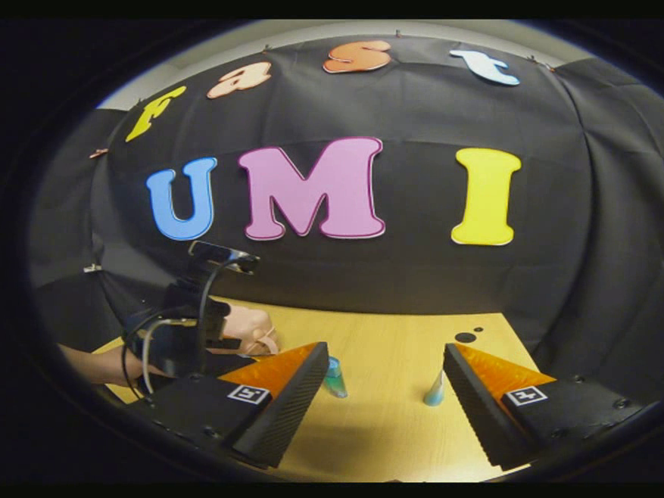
Prompt: Depth of the point at (281, 129) from the viewer? Use a full sentence.
Response: The z-distance from the camera to the point at (281, 129) is 47.0 cm.

Prompt: Measure how far the point at (250, 320) and the point at (487, 143) are from each other. Use a full sentence.
Response: Between the point at (250, 320) and the point at (487, 143), the distance is 68.2 cm.

Prompt: What's the spatial distance between the point at (543, 170) and the point at (555, 206)? Use a full sentence.
Response: As the crow flies, the point at (543, 170) to the point at (555, 206) is 11.7 cm.

Prompt: Depth to the point at (487, 143), please. Use a full sentence.
Response: Relative to the camera, the point at (487, 143) sits at a depth of 36.9 cm.

Prompt: Find the distance between the point at (543, 170) and the camera. Use a full sentence.
Response: The camera sees the point at (543, 170) at a depth of 33.8 cm.

Prompt: How do the point at (433, 294) and the point at (347, 147) compare, which is closer to the camera? Use a full sentence.
Response: Between the point at (433, 294) and the point at (347, 147), the one closer to the camera is the point at (347, 147).

Prompt: From the camera, how far is the point at (250, 320)? Use a full sentence.
Response: The distance between the lens and the point at (250, 320) is 43.8 cm.

